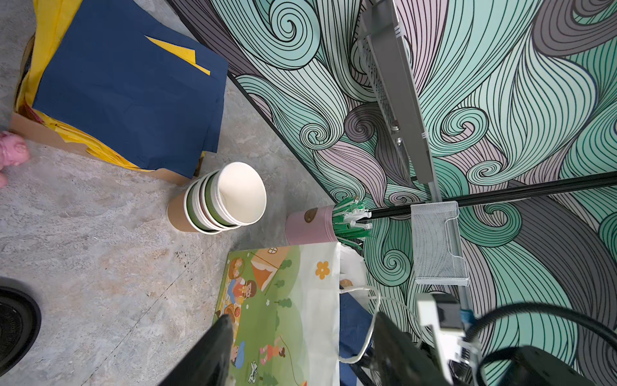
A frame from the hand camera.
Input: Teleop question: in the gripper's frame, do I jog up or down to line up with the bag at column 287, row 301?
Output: Down
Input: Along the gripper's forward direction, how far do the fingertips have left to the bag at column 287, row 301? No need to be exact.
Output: 7 inches
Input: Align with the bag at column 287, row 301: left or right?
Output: Left
